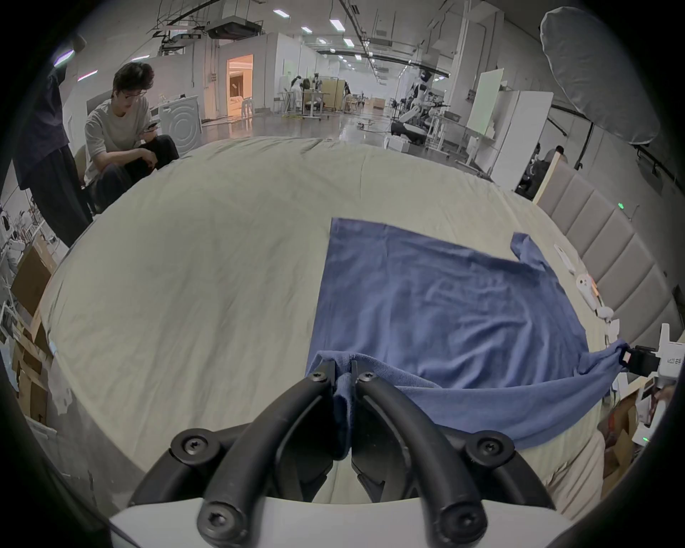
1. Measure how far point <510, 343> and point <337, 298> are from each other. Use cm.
About 28.6 cm.
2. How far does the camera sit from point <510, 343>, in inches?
About 9.4 in.
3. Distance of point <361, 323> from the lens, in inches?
About 9.6 in.
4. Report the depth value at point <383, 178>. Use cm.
About 55.0 cm.
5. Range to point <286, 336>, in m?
About 0.221 m.
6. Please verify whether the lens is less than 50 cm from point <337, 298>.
Yes.
